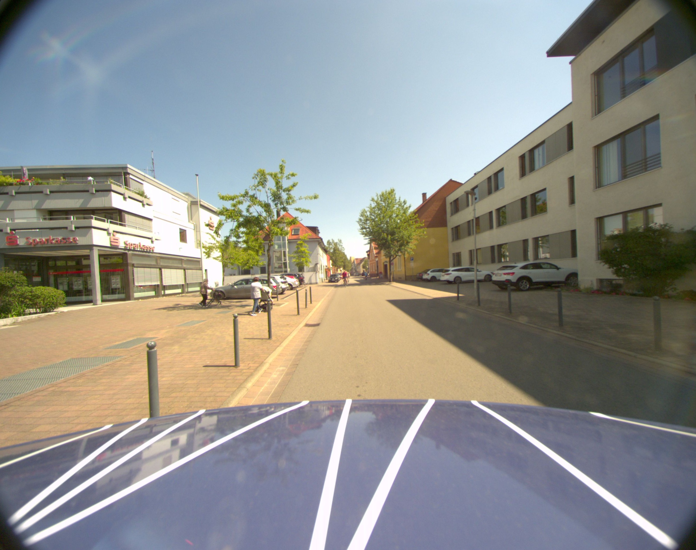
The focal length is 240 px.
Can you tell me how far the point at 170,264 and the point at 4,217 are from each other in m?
8.86

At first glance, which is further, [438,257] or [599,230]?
[438,257]

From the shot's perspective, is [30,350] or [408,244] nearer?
[30,350]

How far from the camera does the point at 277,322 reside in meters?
8.80

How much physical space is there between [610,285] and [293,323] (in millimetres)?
14736

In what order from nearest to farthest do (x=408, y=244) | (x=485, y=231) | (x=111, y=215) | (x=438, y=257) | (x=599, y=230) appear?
1. (x=599, y=230)
2. (x=111, y=215)
3. (x=485, y=231)
4. (x=408, y=244)
5. (x=438, y=257)

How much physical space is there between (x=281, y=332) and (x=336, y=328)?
5.45 feet

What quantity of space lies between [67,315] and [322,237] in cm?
3031

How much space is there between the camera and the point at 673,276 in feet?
25.2

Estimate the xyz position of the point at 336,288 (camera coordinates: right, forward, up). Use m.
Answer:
(-1.47, 27.49, -1.16)

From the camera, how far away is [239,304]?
14.4 m

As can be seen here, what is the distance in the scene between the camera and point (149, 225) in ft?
62.2

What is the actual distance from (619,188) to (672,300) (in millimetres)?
5083

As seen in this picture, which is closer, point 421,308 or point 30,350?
point 30,350

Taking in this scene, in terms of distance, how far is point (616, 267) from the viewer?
8.68 meters

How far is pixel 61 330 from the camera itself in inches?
330

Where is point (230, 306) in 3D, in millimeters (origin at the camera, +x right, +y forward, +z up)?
(-6589, 13539, -1606)

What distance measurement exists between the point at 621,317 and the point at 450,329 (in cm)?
499

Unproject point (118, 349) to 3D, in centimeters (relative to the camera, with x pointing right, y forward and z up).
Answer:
(-551, 583, -171)

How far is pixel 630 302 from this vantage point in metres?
8.64

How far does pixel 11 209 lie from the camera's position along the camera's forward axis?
602 inches

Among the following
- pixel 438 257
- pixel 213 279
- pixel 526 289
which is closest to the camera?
pixel 526 289

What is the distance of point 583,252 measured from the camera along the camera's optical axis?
11858 millimetres
